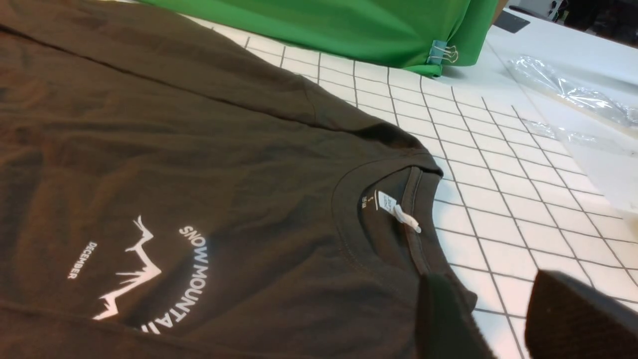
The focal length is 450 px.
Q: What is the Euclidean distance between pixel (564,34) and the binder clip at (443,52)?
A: approximately 746 mm
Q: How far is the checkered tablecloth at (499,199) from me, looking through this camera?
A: approximately 453 mm
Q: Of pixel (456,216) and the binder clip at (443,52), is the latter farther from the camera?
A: yep
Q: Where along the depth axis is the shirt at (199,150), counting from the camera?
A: approximately 385 mm
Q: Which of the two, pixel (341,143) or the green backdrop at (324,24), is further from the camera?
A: the green backdrop at (324,24)
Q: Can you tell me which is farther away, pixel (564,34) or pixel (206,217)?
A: pixel (564,34)
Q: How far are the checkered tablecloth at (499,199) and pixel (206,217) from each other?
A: approximately 288 mm
